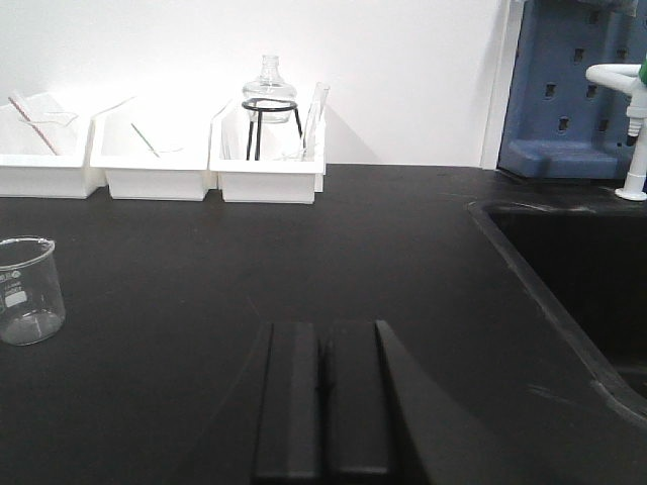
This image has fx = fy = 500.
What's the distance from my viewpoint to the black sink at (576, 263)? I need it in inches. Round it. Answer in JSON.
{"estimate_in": 29}

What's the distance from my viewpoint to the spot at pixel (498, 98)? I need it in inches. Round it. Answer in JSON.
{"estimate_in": 36}

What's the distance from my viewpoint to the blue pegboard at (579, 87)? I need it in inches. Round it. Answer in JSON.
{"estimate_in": 34}

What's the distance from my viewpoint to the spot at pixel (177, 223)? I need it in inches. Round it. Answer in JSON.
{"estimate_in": 25}

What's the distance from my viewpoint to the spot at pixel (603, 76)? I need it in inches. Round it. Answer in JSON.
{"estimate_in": 26}

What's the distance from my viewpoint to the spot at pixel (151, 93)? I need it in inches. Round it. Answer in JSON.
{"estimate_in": 35}

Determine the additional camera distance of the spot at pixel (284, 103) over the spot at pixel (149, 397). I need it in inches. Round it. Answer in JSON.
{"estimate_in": 15}

